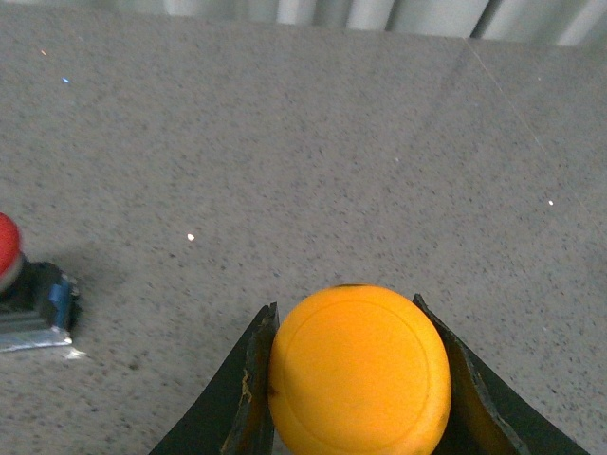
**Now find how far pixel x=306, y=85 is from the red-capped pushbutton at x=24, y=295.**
It comes to 29.2 centimetres.

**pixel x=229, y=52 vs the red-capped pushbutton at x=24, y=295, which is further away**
The farther one is pixel x=229, y=52.

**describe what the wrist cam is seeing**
A round orange object sits between dark gripper fingers over a speckled grey surface, with a red-topped dark object at the left edge.

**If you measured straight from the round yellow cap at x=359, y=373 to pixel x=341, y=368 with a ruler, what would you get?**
It comes to 0.4 centimetres.

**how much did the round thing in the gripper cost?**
can't tell from the photo

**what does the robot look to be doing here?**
gripping or holding a round orange object

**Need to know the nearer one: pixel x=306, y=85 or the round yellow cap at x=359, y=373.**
The round yellow cap at x=359, y=373, by the look of it.

